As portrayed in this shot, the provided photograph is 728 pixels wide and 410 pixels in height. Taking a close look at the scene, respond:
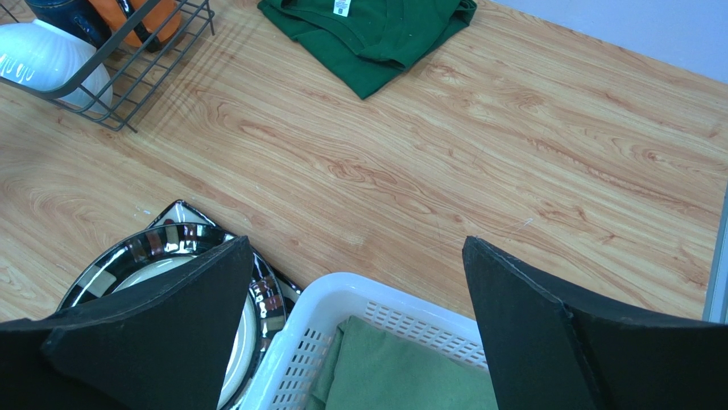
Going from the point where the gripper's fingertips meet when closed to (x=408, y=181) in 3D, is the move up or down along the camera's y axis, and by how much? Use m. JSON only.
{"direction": "up", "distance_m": 0.043}

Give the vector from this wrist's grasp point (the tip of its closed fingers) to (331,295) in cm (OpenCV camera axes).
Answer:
(-2.1, 5.4, 13.5)

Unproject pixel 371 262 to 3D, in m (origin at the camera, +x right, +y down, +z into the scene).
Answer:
(0.013, 0.063, 0.395)

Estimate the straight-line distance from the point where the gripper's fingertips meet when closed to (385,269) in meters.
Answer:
0.250

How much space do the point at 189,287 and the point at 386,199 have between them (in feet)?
1.096

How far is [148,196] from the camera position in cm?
42.5

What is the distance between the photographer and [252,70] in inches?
19.27

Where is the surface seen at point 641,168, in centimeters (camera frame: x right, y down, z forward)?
(33.5, -4.1, 43.2)

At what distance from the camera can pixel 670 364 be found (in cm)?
5.1

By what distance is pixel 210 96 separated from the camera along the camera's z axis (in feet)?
1.560

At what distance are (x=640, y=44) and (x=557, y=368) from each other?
0.581 meters

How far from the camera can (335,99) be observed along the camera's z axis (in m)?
0.471

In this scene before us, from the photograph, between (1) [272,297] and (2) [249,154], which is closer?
(1) [272,297]

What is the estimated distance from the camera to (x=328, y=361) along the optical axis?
0.312 metres

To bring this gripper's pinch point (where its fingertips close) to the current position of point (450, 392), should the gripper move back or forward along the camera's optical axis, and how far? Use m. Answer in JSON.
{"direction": "forward", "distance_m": 0.139}

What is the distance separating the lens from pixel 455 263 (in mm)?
393

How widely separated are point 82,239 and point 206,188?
0.145 m

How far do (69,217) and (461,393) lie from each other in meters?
0.454

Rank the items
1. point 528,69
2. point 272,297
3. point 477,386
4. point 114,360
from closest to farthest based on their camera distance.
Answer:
point 114,360 → point 477,386 → point 272,297 → point 528,69

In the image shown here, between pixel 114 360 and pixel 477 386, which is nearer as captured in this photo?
pixel 114 360

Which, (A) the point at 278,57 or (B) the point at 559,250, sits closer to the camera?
(B) the point at 559,250

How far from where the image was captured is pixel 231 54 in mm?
500

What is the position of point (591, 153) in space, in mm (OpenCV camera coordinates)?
(280, -61, 440)

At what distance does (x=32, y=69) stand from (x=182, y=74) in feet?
0.535

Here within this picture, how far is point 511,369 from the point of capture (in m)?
0.102

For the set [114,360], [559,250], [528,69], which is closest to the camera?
[114,360]

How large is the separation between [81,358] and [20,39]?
45.7 centimetres
